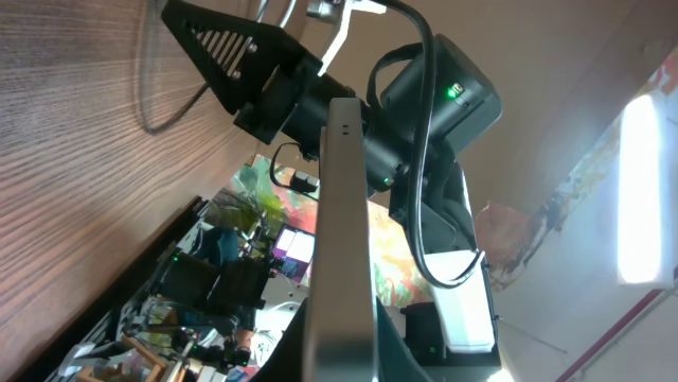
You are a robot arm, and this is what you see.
Q1. Quick one: the surface at (661, 197) or the surface at (655, 41), which is farther out from the camera? Reply in plain English.
A1. When the surface at (655, 41) and the surface at (661, 197) are compared by camera distance, the farther is the surface at (661, 197).

Q2. What's the camera depth reading for the surface at (334, 15)? Reply in plain English.
A2. The surface at (334, 15) appears at a camera distance of 245 millimeters.

Q3. For this image, determine the depth of the surface at (248, 98). Reply in plain English.
A3. The surface at (248, 98) appears at a camera distance of 232 millimeters.

Q4. depth of the surface at (9, 176)
Reply in plain English.
A4. The surface at (9, 176) sits 182 millimeters from the camera.

Q5. What is the depth value of the surface at (89, 270)? Reply in plain English.
A5. The distance from the camera to the surface at (89, 270) comes out to 316 millimeters.

Q6. Estimate the camera's range to the surface at (558, 220). Reply in plain English.
A6. Seen from the camera, the surface at (558, 220) lies at a depth of 2618 millimeters.

